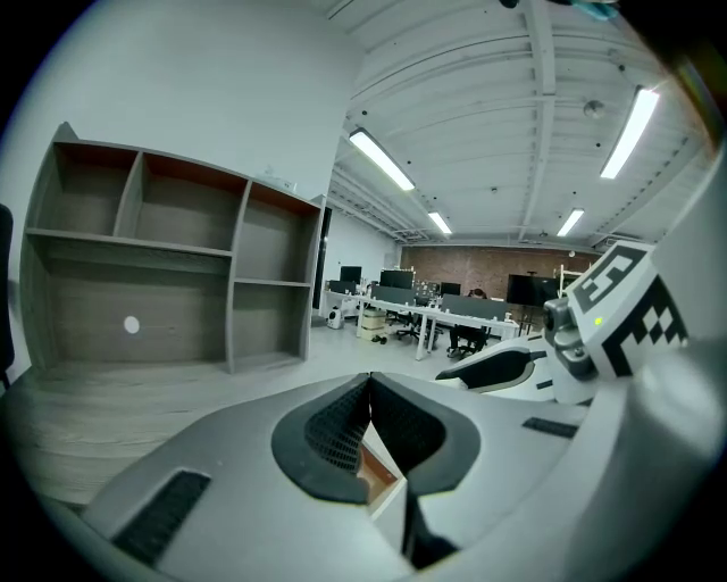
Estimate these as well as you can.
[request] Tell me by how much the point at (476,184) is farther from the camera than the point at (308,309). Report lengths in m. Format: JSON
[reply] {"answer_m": 1.71}
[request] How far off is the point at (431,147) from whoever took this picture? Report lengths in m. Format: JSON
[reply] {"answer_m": 1.77}
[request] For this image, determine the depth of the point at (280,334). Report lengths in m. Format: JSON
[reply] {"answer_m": 0.62}
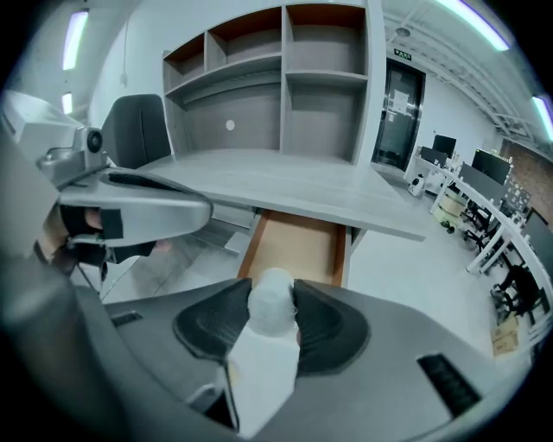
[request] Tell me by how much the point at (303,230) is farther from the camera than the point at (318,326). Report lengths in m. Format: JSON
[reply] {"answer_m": 0.24}
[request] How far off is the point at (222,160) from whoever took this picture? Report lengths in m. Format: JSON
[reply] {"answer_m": 0.39}
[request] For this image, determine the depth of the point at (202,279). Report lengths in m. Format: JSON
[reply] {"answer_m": 0.75}
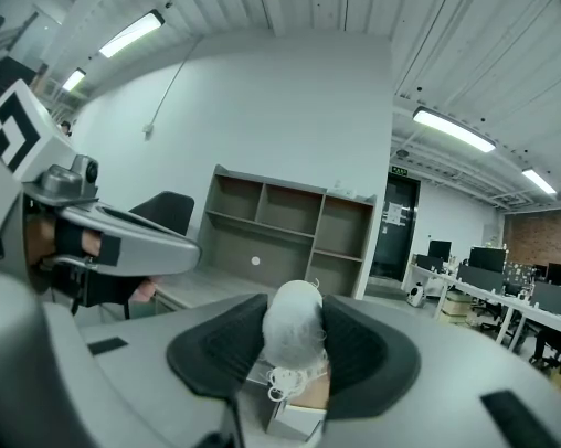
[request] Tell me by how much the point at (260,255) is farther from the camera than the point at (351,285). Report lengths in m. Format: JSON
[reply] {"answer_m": 0.17}
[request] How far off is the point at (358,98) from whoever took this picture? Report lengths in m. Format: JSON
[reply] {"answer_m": 0.85}
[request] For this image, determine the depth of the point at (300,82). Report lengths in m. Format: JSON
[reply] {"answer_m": 0.93}
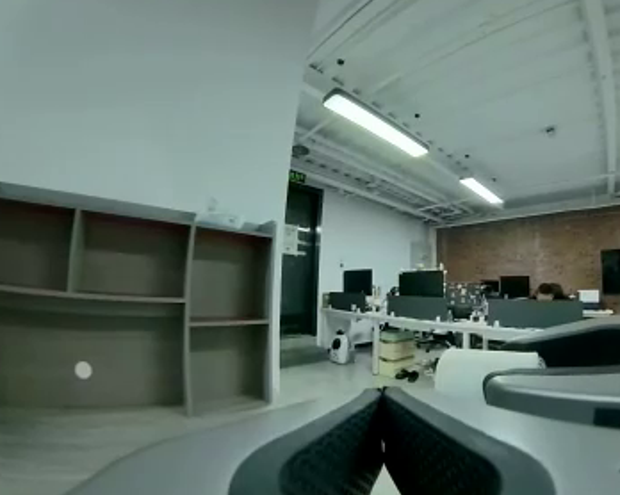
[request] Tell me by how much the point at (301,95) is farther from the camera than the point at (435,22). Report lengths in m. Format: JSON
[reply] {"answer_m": 0.98}
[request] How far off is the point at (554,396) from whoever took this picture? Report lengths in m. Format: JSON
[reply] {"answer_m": 0.08}
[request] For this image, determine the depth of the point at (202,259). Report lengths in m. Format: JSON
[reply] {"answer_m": 0.89}
